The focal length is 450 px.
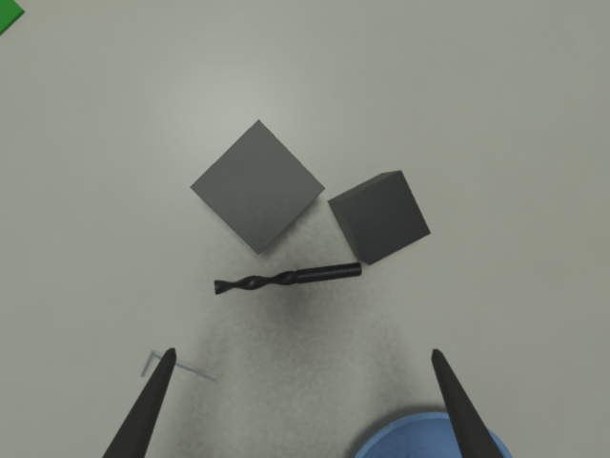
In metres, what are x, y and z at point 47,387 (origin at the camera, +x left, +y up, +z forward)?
(0.141, -0.087, 0.245)

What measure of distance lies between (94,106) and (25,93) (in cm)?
3.5

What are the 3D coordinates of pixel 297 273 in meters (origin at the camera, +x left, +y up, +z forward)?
(0.004, -0.024, 0.247)

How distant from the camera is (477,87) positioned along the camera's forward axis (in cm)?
25.7

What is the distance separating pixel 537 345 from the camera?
0.898ft

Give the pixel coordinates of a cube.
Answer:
(379,217)

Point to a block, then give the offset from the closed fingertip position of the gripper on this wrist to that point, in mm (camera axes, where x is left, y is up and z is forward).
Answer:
(257,187), offset (21, 59, 59)

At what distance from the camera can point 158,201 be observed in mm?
243

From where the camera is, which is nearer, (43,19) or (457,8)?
(43,19)

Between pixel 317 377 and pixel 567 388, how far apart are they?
157mm

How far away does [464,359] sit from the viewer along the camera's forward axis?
26.9 cm

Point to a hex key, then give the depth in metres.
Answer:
(179,364), 0.249 metres

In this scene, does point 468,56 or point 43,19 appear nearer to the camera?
point 43,19

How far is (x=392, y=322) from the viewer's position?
0.263 metres

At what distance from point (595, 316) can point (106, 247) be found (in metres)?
0.292

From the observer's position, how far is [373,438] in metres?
0.237

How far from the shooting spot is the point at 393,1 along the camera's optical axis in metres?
0.248

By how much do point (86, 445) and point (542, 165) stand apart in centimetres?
30.7

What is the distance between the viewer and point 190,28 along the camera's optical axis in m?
0.238
